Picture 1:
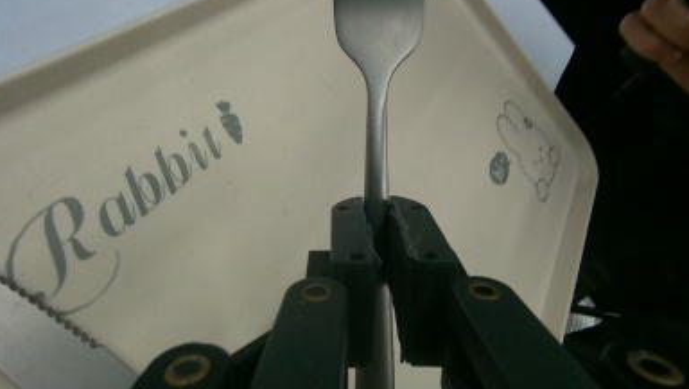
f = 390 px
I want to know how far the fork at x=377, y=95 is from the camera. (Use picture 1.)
9.3 centimetres.

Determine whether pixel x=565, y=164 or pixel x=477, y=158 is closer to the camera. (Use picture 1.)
Pixel x=477, y=158.

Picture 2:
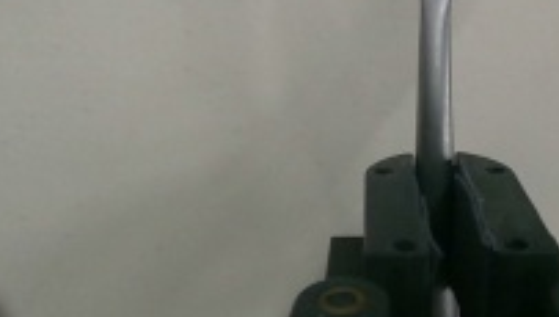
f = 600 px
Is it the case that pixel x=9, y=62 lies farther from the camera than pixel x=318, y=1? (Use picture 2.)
No.

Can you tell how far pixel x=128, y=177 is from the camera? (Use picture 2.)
12.3 centimetres.

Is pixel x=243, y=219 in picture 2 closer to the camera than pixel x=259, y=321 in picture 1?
Yes.

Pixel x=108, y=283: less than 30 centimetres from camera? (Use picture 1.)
Yes.

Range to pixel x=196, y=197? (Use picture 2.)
12.6 centimetres.

